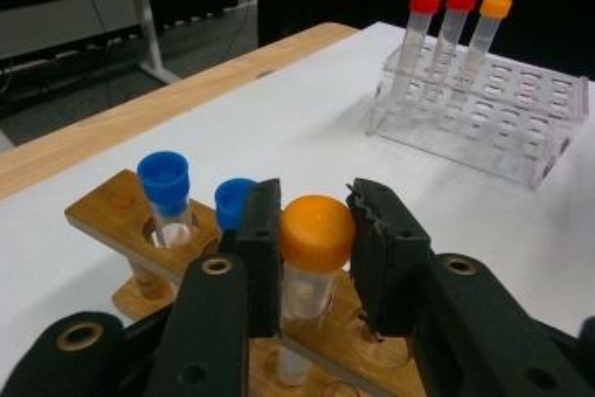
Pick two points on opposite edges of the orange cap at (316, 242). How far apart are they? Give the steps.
True size ≈ 2.0 cm
Endpoints: (315, 271), (320, 195)
Size in pixels = √((320 − 315)² + (271 − 195)²) = 76 px
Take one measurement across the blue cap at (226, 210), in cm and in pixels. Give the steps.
True size ≈ 1.5 cm
Endpoints: (220, 227), (239, 179)
Size in pixels = √((239 − 220)² + (227 − 179)²) = 52 px
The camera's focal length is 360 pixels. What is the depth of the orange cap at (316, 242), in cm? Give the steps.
Depth = focal length × true size / size in pixels = 360 × 2.0 / 76 = 9.5 cm
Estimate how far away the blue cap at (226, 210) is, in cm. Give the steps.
Depth = focal length × true size / size in pixels = 360 × 1.5 / 52 = 10.4 cm
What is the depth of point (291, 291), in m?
0.10
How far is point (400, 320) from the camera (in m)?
0.07
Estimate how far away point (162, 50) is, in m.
1.99
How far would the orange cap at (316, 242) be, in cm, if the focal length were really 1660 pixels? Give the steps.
Depth = focal length × true size / size in pixels = 1660 × 2.0 / 76 = 43.7 cm
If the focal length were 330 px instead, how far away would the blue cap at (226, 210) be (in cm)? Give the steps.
Depth = focal length × true size / size in pixels = 330 × 1.5 / 52 = 9.5 cm
